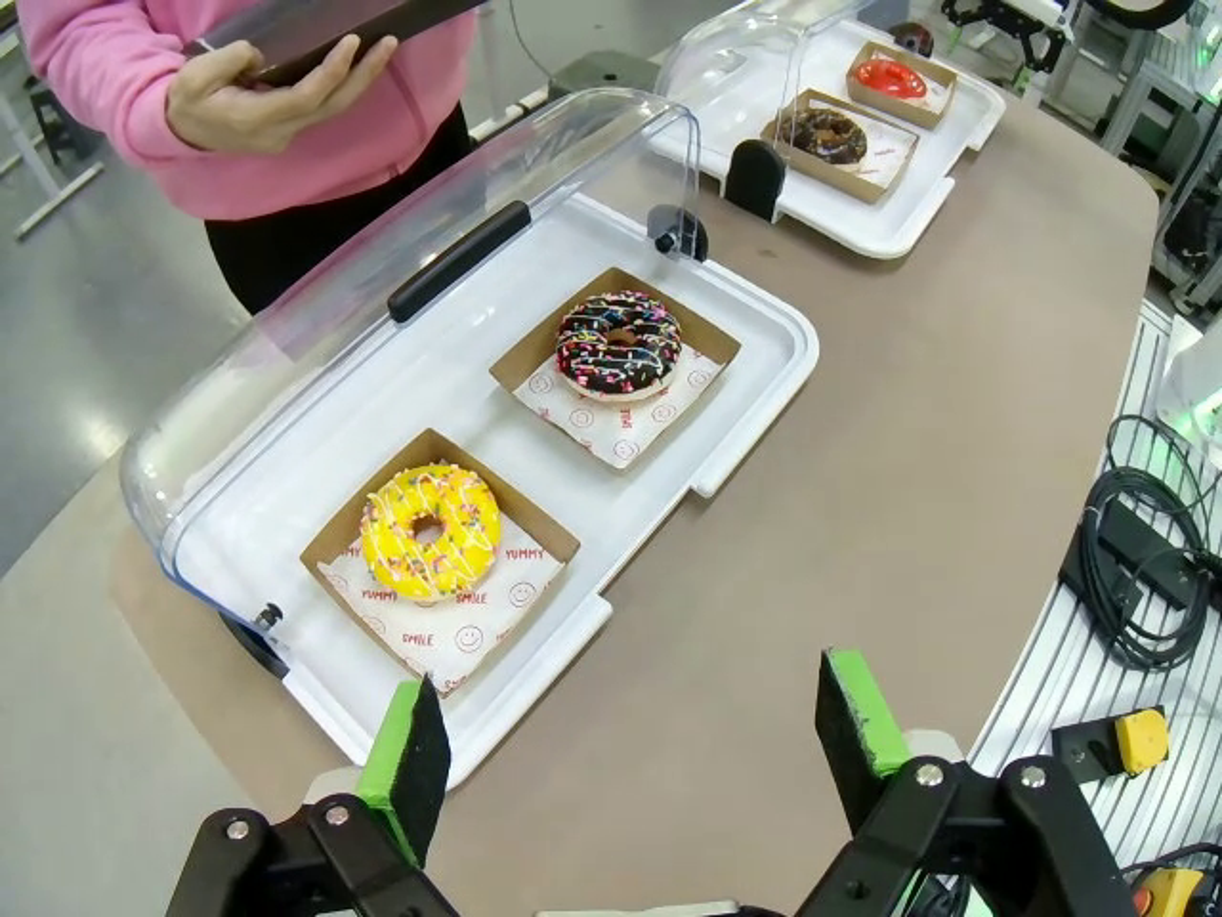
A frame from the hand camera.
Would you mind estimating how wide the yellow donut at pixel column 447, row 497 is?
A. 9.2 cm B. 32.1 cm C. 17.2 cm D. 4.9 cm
A
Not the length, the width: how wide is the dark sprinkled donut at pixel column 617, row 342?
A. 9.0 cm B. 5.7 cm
A
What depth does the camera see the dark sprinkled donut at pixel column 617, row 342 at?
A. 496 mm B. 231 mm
A
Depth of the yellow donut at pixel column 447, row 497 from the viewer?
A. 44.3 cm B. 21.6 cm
A
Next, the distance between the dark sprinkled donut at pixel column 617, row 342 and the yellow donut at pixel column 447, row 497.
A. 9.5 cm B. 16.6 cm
B
